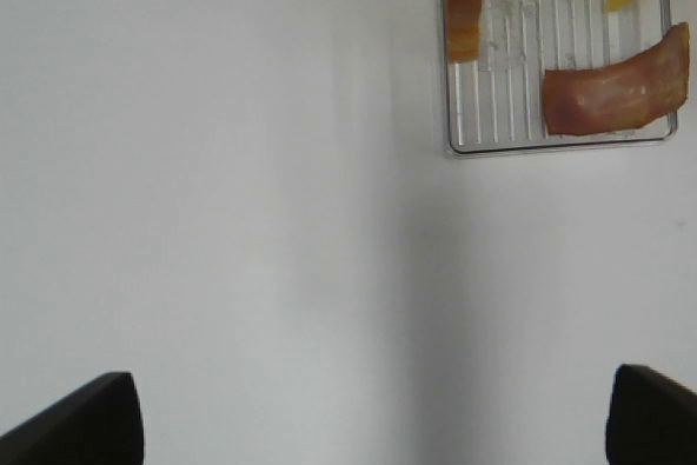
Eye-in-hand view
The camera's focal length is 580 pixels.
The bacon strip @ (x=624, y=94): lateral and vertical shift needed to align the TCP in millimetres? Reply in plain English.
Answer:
154mm to the right and 39mm up.
